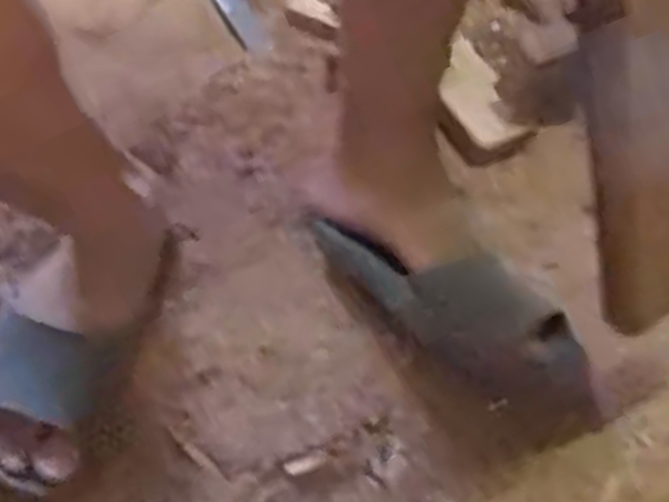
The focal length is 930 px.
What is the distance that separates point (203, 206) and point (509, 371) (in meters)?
0.31

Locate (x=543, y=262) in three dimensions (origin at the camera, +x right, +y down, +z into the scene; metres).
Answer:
(0.180, 0.010, 0.786)

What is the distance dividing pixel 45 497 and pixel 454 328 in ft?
1.10

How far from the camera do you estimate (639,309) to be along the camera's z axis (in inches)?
22.98

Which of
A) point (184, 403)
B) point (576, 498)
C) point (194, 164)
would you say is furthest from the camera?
point (194, 164)

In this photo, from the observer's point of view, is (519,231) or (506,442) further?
(519,231)

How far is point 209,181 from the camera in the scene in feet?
2.78

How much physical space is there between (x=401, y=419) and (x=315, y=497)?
0.09 meters

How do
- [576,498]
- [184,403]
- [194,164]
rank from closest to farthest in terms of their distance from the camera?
1. [576,498]
2. [184,403]
3. [194,164]

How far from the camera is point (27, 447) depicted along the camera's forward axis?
2.337 feet

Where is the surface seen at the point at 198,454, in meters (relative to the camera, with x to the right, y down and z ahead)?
(-0.102, 0.155, 0.710)

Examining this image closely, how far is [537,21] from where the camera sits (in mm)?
947

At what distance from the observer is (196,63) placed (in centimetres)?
91.3

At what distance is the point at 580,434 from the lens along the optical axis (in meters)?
0.68

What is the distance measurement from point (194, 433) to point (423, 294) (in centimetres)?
21.3

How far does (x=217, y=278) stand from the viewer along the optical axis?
0.80 metres

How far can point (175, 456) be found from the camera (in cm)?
71.1

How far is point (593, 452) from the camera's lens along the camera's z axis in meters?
0.67

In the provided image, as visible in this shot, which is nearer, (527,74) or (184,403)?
(184,403)

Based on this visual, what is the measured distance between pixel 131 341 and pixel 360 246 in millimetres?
203

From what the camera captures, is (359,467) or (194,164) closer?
(359,467)

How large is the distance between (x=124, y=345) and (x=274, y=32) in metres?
0.35

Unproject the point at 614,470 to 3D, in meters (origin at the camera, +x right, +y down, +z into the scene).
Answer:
(0.208, 0.163, 0.666)
